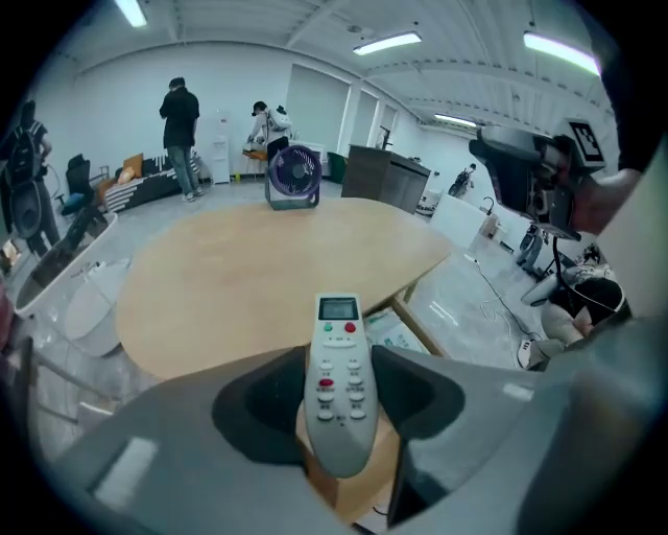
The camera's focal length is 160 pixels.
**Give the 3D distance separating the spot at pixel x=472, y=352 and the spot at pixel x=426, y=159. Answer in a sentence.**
They're about 6.07 m apart.

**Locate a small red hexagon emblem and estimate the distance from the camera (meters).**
I can't see the small red hexagon emblem here.

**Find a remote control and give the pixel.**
x=339, y=380

